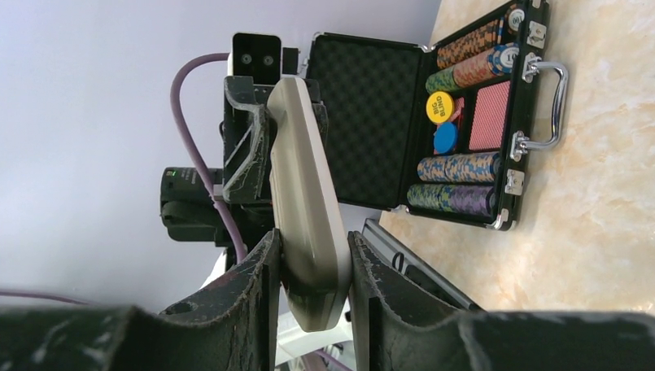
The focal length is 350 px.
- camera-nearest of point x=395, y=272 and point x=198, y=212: point x=395, y=272
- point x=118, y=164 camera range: 0.637m
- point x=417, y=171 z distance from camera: 0.569m
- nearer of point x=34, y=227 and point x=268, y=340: point x=268, y=340
